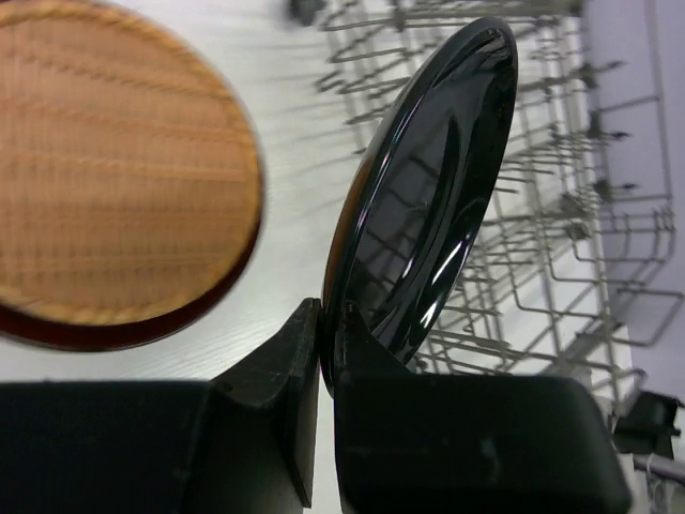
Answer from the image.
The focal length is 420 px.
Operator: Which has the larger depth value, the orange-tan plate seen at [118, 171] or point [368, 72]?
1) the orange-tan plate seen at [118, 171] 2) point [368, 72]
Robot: 2)
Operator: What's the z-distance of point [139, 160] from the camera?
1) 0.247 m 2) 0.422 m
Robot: 1)
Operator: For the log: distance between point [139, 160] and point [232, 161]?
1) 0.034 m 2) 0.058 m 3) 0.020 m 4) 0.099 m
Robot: 2)
